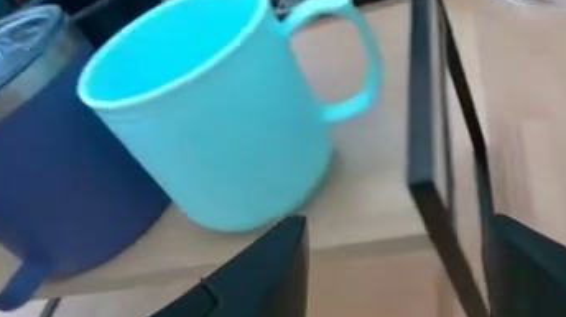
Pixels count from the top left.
Q: distance from camera to the surface at (152, 304)?
A: 18.4 inches
Q: Taking depth into account, what's the distance between the cyan mug at pixel (214, 110) and the surface at (280, 183)?
A: 1.8 inches
Q: How much further away from here is the surface at (535, 36) than the cyan mug at pixel (214, 110)?
A: 11.6 inches
Q: Depth estimate for the surface at (351, 250), please.
A: 9.0 inches
Q: I'm wondering how far the surface at (501, 171) is from the surface at (152, 304).
A: 12.2 inches
Q: Distance from camera: which is greater, the surface at (111, 55) or the surface at (501, 171)?
A: The surface at (501, 171)
